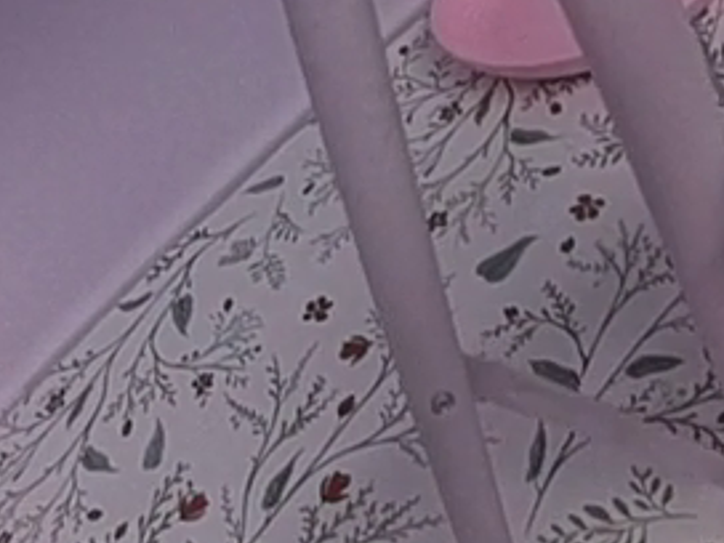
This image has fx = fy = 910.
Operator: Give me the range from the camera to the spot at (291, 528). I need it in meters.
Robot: 0.373 meters
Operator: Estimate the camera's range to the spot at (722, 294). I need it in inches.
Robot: 6.5 inches
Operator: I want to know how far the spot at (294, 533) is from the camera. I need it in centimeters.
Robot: 37.0 centimeters
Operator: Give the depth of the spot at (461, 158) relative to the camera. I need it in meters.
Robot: 0.485 meters
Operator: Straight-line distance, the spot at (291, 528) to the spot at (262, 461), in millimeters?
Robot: 42 millimeters
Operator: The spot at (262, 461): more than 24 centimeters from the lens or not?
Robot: yes
